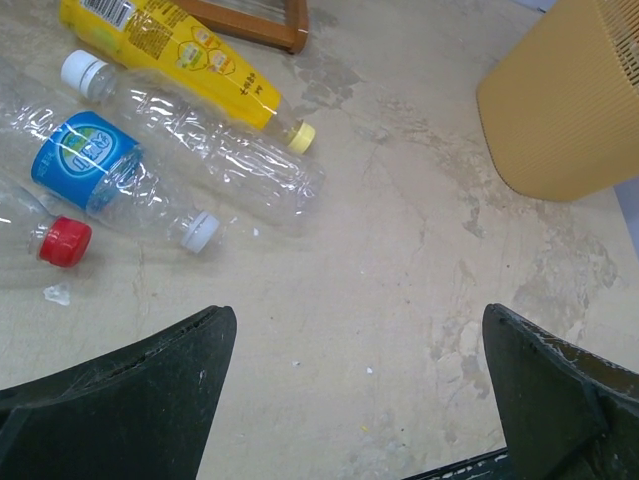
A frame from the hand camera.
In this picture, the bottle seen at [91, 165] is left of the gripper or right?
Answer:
The answer is left.
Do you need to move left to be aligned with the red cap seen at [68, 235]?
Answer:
yep
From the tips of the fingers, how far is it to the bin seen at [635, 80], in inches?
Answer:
About 16.8 in straight-line.
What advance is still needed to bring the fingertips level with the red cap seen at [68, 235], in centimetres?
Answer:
Roughly 10.7 cm ahead of the tips.
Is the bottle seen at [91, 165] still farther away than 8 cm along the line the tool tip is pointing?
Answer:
yep
